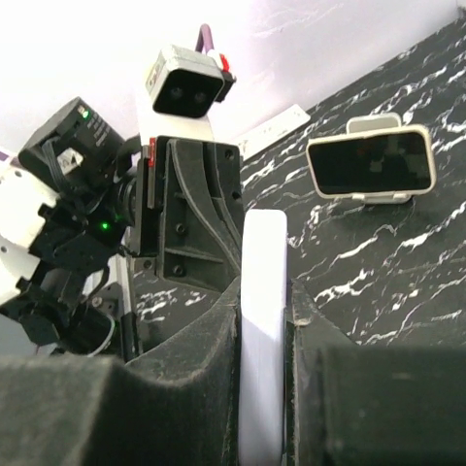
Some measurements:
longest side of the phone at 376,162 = 0.151m
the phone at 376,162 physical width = 0.077m
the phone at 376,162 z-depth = 0.480m
